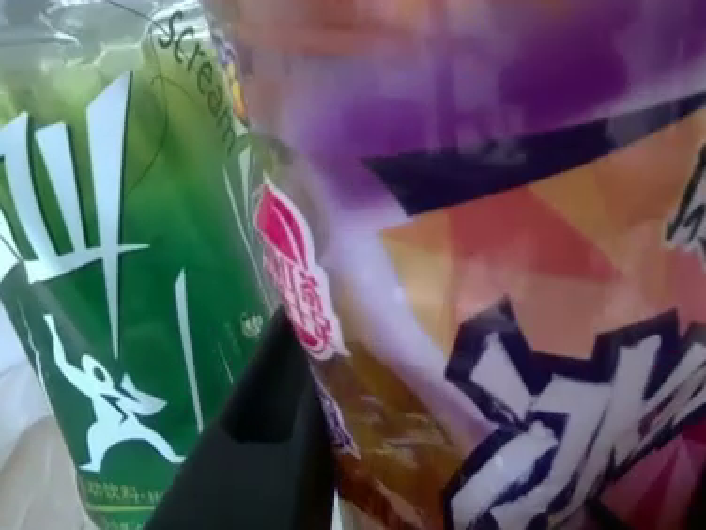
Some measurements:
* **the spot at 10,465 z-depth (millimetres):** 210
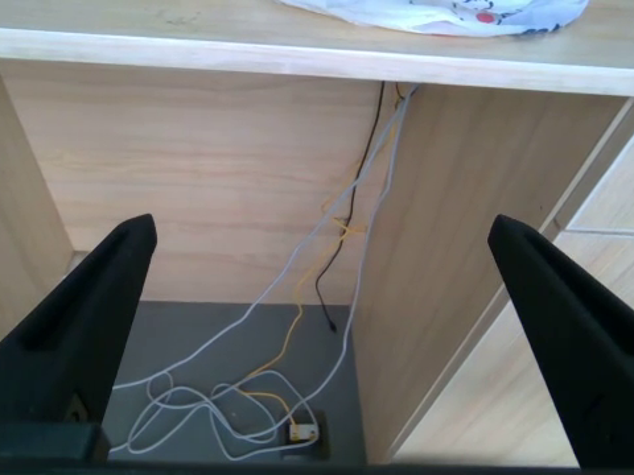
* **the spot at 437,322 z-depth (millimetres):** 675
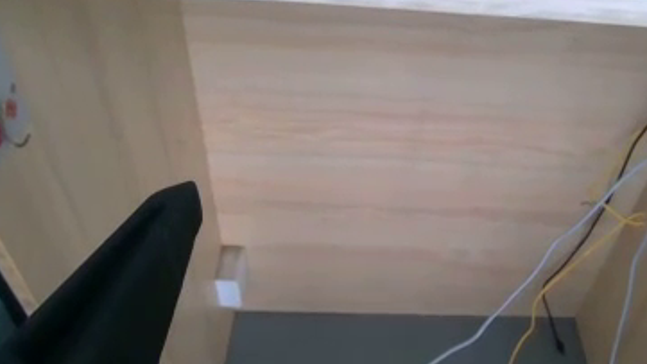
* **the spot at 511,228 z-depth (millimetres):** 1054
